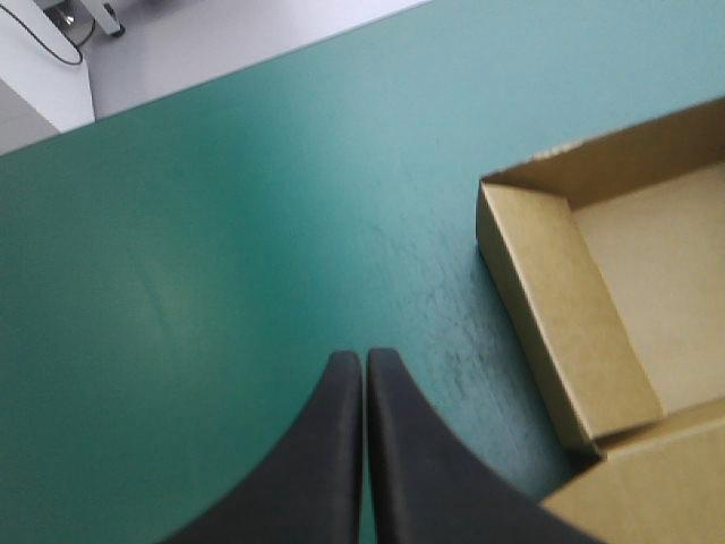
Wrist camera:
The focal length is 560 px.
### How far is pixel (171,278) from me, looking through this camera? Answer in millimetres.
About 502mm.

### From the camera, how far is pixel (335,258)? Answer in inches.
About 19.0in.

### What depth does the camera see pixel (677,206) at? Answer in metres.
About 0.436m.

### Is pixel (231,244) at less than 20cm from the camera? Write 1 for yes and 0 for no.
0

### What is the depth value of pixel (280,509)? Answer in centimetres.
About 6.4cm.

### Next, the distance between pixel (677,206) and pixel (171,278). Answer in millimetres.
About 422mm.

